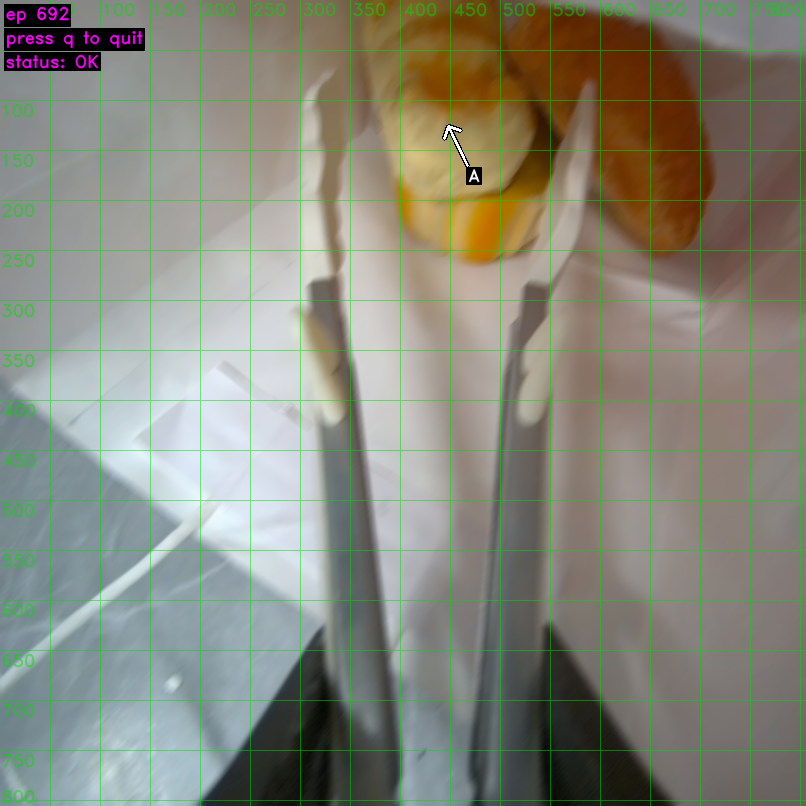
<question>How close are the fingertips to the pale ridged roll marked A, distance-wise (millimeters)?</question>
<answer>170 mm from the fingertips.</answer>
